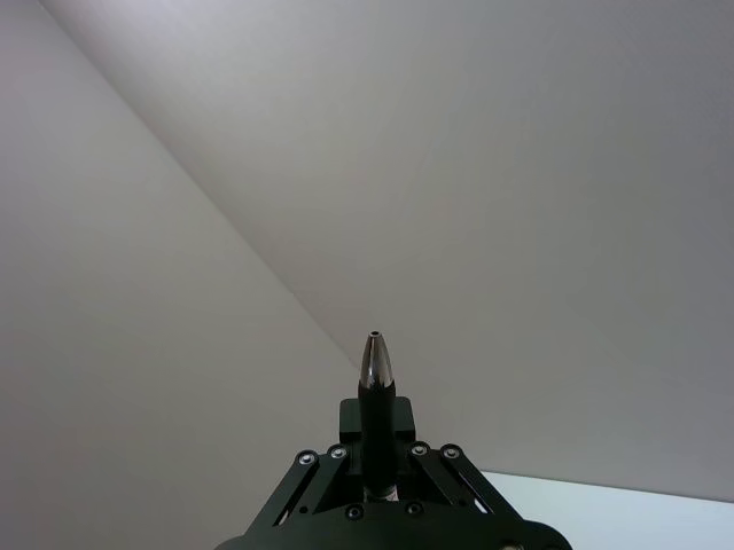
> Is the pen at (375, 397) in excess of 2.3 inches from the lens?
yes
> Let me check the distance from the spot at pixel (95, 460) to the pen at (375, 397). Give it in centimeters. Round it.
I'd say 64 centimeters.
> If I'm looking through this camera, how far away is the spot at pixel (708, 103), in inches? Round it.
Depth: 10 inches.
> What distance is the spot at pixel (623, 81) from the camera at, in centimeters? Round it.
The spot at pixel (623, 81) sits about 26 centimeters away.
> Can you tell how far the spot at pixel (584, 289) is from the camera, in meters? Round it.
0.38 meters.
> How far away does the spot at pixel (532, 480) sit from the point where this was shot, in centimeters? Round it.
Maybe 63 centimeters.
